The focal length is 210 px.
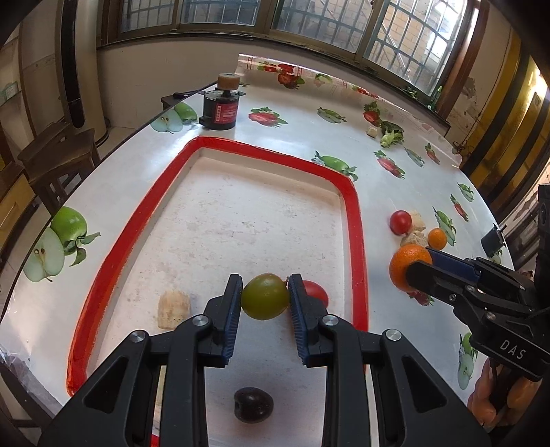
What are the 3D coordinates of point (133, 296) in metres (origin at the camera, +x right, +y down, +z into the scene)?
(-0.107, 0.058, 0.143)

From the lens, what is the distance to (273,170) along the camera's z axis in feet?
0.855

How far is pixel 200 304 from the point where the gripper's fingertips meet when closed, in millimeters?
61

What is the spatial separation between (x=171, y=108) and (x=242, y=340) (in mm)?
339

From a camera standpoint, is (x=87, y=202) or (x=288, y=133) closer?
(x=87, y=202)

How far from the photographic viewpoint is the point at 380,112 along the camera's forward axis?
51.2cm

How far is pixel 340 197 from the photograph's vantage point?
262 millimetres

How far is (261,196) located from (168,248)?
11.6 centimetres

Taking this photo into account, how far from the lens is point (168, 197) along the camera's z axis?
207mm

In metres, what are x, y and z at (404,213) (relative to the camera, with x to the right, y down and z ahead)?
(0.190, -0.017, 0.241)

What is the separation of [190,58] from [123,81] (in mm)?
671

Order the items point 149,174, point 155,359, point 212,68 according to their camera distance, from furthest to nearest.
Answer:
point 212,68 → point 149,174 → point 155,359

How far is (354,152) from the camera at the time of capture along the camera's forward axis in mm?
362

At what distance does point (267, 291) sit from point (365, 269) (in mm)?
111

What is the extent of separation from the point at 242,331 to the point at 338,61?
4.507ft

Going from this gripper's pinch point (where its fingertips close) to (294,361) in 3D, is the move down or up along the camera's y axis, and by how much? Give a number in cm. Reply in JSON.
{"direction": "down", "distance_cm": 7.1}

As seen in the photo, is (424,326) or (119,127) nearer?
(424,326)

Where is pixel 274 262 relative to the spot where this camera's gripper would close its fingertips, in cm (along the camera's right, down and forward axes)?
(1.0, -0.1, 6.0)

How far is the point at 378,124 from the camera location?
1.684ft

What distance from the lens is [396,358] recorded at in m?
0.051

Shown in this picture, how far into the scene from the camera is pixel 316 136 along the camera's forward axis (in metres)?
0.364

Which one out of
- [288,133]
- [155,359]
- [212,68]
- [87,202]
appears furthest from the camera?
[212,68]

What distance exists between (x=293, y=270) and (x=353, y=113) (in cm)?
53.3

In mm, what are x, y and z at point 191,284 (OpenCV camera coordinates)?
(-59, 48, 162)

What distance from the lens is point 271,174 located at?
26.3cm

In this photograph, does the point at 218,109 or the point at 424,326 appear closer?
the point at 424,326

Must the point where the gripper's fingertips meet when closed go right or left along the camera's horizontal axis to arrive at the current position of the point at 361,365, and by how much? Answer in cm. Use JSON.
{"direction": "right", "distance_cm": 3.1}
